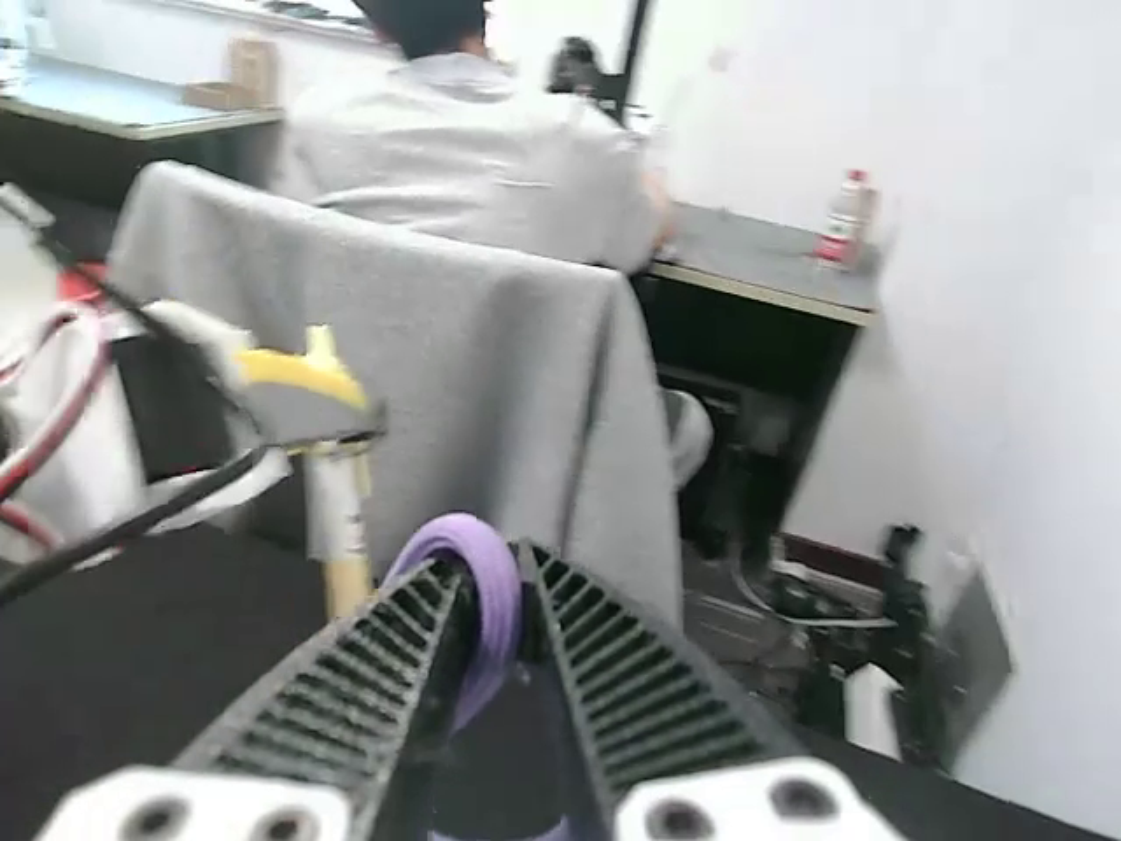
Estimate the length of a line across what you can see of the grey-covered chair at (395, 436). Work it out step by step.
Actual size: about 29.0 cm
Opposite edges: (369, 544), (444, 241)
Size in pixels = sqrt((444 - 369)^2 + (544 - 241)^2) = 312 px
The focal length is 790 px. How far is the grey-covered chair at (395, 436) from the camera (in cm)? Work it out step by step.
Distance from the camera = focal length * actual size / size in pixels = 790 * 29.0 / 312 = 73.4 cm
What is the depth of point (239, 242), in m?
0.70
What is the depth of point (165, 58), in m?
1.95
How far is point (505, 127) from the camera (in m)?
0.88
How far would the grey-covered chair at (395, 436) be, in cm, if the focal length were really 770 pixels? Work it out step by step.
Distance from the camera = focal length * actual size / size in pixels = 770 * 29.0 / 312 = 71.6 cm
